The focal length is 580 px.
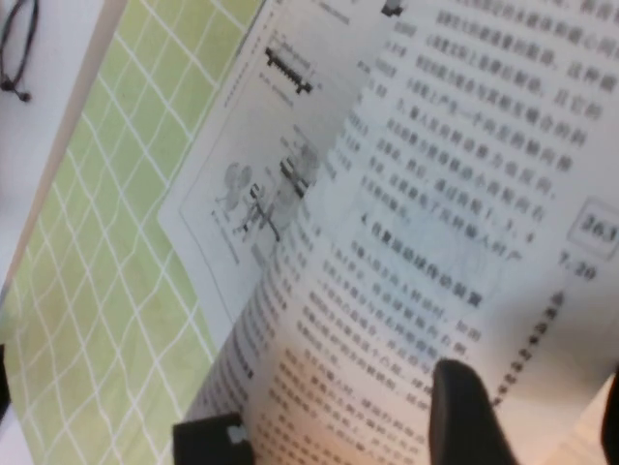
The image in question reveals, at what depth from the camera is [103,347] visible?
44.8 centimetres

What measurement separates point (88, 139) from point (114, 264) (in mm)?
129

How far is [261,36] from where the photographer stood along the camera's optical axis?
1.067ft

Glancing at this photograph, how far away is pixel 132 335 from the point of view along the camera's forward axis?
0.41 metres

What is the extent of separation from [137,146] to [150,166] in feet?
0.09

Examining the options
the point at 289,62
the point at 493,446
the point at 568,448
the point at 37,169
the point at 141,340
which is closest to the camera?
the point at 493,446

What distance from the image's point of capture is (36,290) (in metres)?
0.57

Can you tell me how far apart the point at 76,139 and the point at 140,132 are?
13.6 cm

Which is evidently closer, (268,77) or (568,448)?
(568,448)

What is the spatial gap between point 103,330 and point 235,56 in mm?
234

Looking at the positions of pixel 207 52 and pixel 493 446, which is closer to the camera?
pixel 493 446

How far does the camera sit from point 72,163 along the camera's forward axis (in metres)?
0.54

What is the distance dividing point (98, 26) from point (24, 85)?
7.91 inches

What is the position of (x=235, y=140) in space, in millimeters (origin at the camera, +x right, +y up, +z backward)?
(-41, 59, -330)

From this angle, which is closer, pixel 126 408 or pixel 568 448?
pixel 568 448

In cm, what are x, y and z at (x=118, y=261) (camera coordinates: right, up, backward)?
(-14.3, -1.2, -44.6)

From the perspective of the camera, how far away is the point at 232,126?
0.34 meters

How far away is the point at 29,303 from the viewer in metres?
0.58

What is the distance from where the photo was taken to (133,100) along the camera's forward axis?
44.3 cm

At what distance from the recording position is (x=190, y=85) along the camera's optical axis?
1.248 feet

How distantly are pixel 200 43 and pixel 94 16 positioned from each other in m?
0.25

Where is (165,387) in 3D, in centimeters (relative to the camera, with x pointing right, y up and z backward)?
(-9.0, -8.9, -37.2)

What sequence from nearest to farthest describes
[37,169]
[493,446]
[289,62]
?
[493,446] < [289,62] < [37,169]
